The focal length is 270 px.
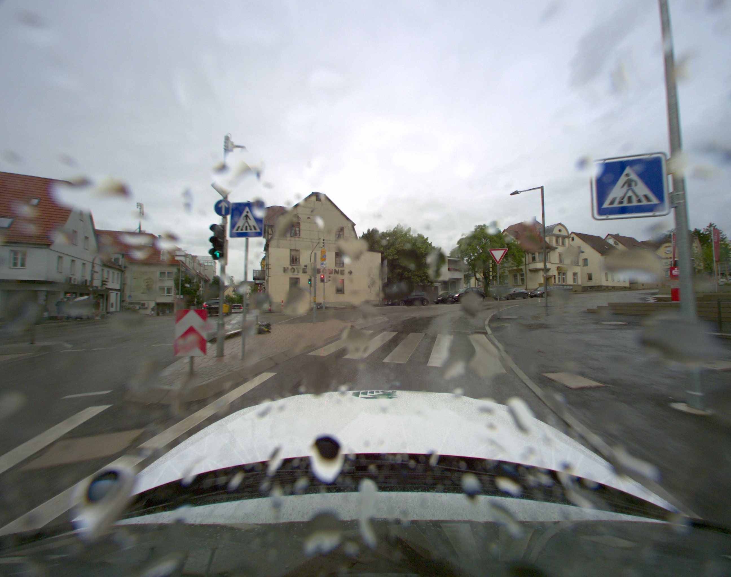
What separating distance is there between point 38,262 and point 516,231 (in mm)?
62758

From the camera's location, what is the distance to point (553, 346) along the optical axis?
677cm

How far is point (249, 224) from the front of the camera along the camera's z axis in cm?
562

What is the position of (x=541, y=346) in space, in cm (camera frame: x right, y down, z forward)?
(426, 147, 684)

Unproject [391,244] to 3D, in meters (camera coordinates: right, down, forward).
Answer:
(2.75, -5.62, 37.08)

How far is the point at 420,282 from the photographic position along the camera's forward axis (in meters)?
39.2

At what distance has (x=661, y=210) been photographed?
3.51m

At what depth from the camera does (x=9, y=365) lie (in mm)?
5762

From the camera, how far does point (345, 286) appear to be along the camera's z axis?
31604 millimetres

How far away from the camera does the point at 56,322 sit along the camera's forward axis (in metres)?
19.8

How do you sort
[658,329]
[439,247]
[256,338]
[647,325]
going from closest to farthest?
[256,338], [658,329], [647,325], [439,247]

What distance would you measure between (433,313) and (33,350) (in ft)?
51.3

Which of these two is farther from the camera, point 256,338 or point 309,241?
point 309,241

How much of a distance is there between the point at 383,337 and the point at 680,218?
22.0 ft

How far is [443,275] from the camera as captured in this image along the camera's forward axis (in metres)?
44.8

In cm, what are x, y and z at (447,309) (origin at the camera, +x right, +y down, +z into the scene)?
(545, 160, 1942)

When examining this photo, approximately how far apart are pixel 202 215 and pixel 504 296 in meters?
32.4

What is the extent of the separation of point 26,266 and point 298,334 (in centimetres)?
2565

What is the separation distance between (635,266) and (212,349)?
3187 inches

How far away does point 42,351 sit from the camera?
7.10 m

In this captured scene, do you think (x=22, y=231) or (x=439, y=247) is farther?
(x=439, y=247)

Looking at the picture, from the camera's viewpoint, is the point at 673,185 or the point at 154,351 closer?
the point at 673,185

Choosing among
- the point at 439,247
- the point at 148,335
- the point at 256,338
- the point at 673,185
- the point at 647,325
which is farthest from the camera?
the point at 439,247
